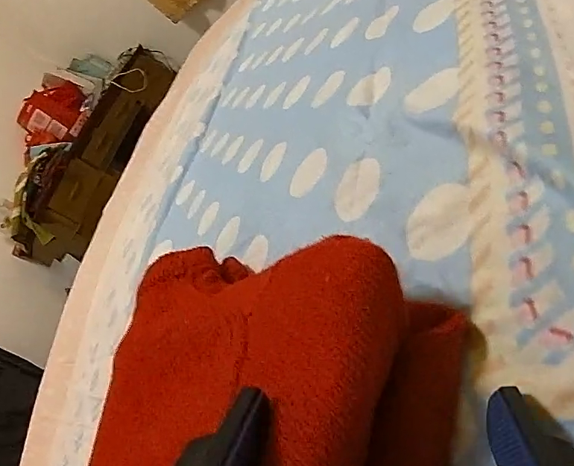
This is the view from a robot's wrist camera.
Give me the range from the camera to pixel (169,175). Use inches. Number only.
22.4
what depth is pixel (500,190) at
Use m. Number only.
0.138
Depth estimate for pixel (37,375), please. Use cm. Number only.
185.2
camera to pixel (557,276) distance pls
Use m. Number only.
0.108
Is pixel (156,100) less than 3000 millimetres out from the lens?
yes
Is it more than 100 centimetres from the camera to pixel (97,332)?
no
